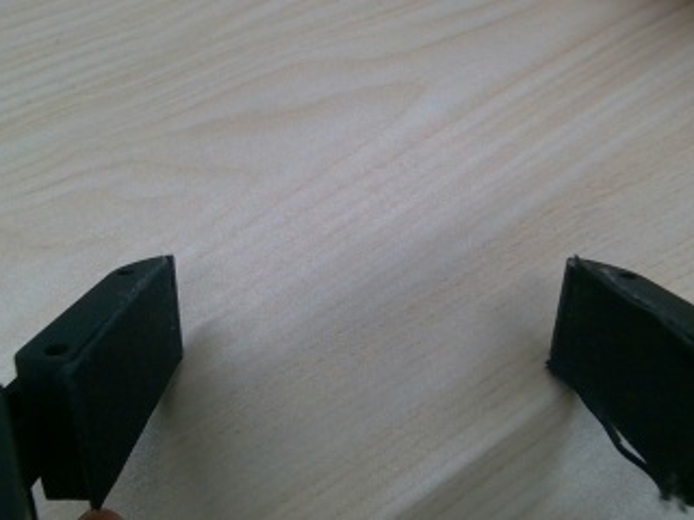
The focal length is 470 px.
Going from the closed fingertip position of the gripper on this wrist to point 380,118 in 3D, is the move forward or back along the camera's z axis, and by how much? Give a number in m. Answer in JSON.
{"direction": "forward", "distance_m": 0.023}

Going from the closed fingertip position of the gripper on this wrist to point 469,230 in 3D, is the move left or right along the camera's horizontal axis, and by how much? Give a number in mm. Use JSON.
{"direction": "right", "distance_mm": 25}

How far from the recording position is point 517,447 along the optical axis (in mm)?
96

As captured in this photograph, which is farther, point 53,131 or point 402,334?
point 53,131

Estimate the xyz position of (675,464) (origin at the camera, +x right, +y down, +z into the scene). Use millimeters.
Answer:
(42, 27, 63)

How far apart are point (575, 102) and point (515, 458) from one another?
103mm

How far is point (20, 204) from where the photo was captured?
0.117 m

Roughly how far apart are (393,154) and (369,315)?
47 mm

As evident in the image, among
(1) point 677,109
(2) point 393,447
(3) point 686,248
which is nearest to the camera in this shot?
(2) point 393,447

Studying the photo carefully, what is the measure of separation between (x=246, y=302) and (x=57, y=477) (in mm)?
52

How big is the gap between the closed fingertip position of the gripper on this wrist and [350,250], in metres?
0.010

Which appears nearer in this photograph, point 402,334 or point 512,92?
point 402,334

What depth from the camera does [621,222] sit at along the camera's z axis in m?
0.122

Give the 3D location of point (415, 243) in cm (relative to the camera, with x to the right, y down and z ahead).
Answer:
(1.7, -0.4, 11.6)

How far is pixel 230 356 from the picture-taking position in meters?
0.101

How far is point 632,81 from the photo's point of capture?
14.6 centimetres

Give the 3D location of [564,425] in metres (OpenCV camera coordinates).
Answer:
(0.045, 0.034, 0.098)

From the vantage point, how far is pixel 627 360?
7.3 cm

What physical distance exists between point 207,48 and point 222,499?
0.130m

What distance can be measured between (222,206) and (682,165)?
0.124 m

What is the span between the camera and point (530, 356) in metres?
0.104

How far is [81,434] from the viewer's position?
60mm

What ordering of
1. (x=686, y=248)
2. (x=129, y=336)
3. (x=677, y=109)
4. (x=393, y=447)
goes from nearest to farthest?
(x=129, y=336) < (x=393, y=447) < (x=686, y=248) < (x=677, y=109)

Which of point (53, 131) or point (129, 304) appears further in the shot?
point (53, 131)

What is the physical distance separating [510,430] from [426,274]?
0.038 meters

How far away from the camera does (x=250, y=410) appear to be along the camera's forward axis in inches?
3.79

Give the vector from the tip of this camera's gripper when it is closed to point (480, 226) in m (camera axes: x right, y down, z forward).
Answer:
(0.028, -0.015, 0.006)
